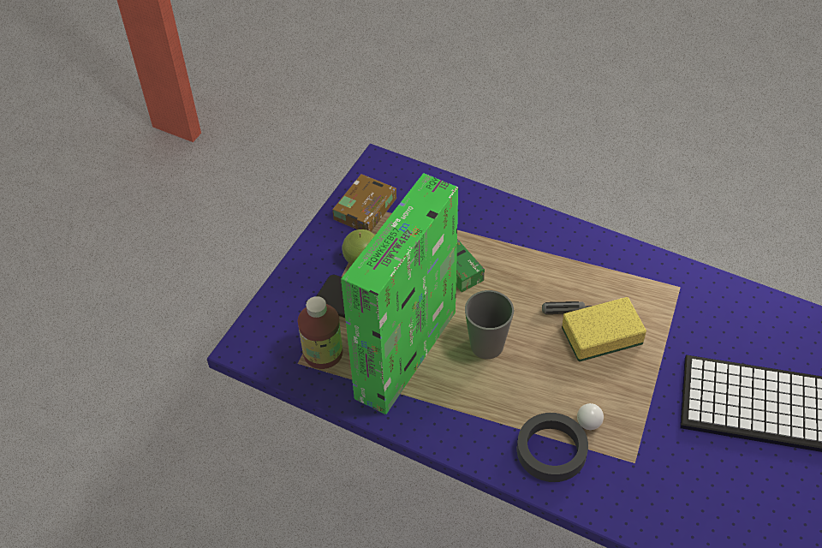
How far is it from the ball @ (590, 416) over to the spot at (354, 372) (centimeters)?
Around 36 cm.

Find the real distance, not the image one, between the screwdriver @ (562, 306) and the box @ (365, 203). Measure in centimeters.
Straight line: 40 cm.

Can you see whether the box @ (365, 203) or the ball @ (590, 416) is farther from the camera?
That's the box.

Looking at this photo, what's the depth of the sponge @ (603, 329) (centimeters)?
Roughly 172 cm from the viewpoint.

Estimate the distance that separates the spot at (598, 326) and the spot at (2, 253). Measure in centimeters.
Close to 186 cm.

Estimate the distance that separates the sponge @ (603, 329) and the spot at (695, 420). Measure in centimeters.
I get 20 cm.

